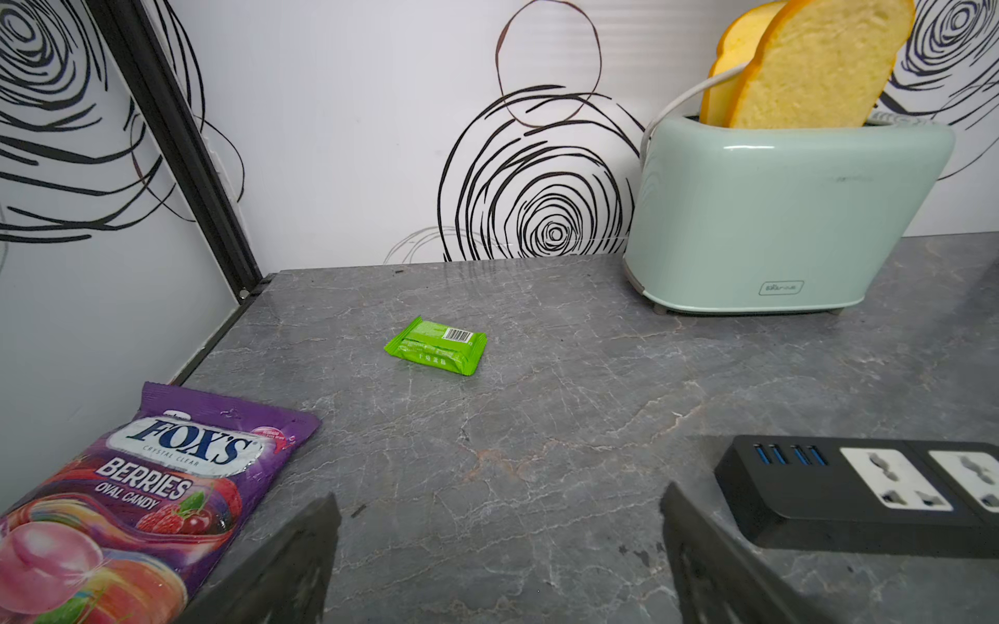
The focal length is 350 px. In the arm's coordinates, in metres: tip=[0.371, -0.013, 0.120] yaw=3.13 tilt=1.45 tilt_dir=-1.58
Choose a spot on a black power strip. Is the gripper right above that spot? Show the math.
Black power strip: at (896, 497)
Where the gripper would land: below the picture
Error right in the picture ≈ 0.212 m
Error up in the picture ≈ 0.051 m
Picture right, in the arm's axes = (cos(yaw), sin(yaw)) = (cos(3.13), sin(3.13)) = (-1.000, 0.012)
Picture up, in the arm's axes = (-sin(yaw), cos(yaw)) = (-0.012, -1.000)
Move = error right * picture right + error up * picture up = 0.212 * (-1.000, 0.012) + 0.051 * (-0.012, -1.000) = (-0.213, -0.048) m
Target = tip + move = (0.371, -0.013) + (-0.213, -0.048) = (0.158, -0.061) m
Length of the move = sqrt((-0.213)^2 + (-0.048)^2) = 0.218 m
Lined up (within 0.02 m)? 0.218 >= 0.02, so no
